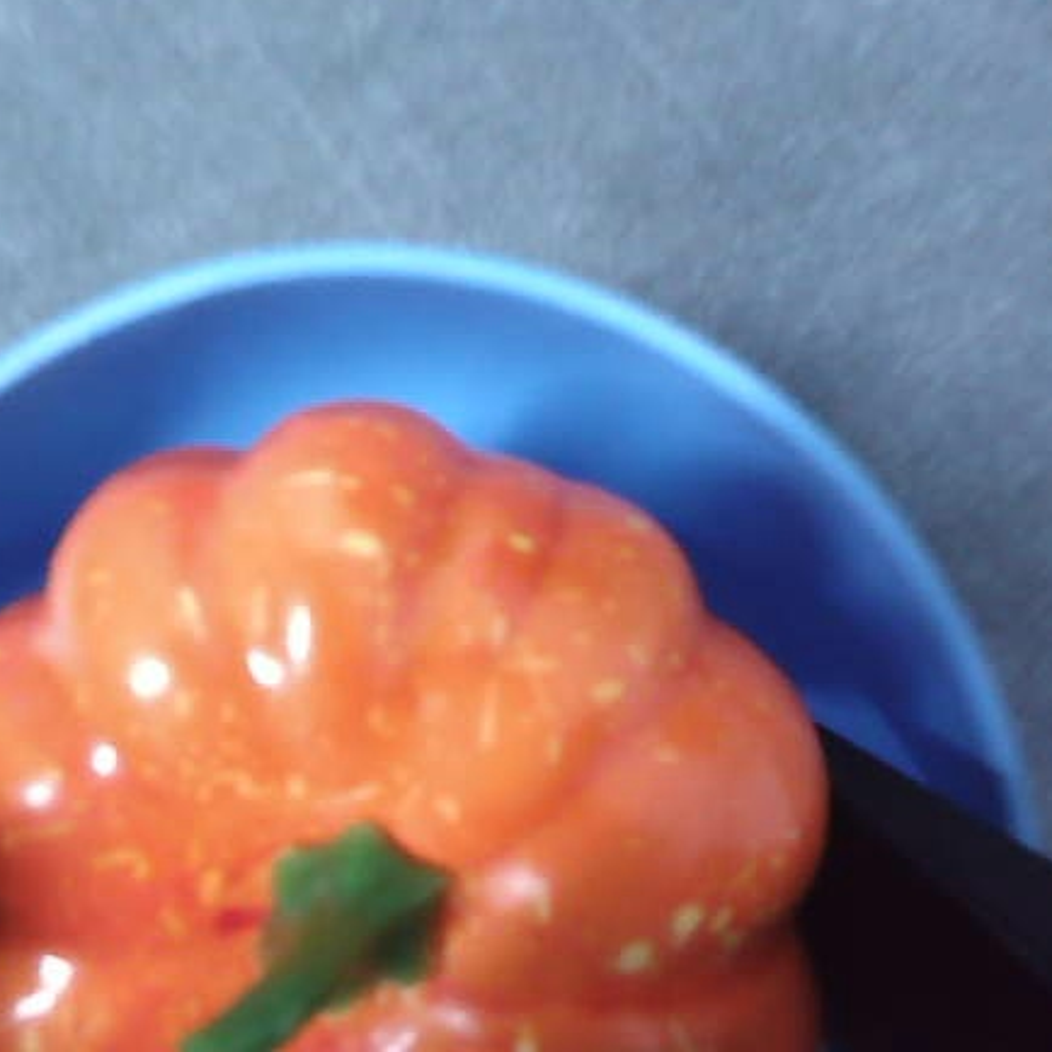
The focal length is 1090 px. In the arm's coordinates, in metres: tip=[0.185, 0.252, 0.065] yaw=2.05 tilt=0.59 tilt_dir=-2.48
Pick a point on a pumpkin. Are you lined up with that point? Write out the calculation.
Pumpkin: pixel (374, 716)
Going straight down, the gripper lands at: (377, 729)
Error right in the image: about 0.005 m
Error up in the image: about 0.003 m
Image right, in the arm's axes = (cos(yaw), sin(yaw)) = (cos(2.05), sin(2.05)) = (-0.461, 0.887)
Image up, in the arm's axes = (-sin(yaw), cos(yaw)) = (-0.887, -0.461)
Move = error right * image right + error up * image up = 0.005 * (-0.461, 0.887) + 0.003 * (-0.887, -0.461) = (-0.005, 0.003) m
Goal = tip + move = (0.185, 0.252) + (-0.005, 0.003) = (0.180, 0.255) m
Length of the move = sqrt((-0.005)^2 + 0.003^2) = 0.006 m
Lined up (within 0.02 m)? 0.006 < 0.02, so yes
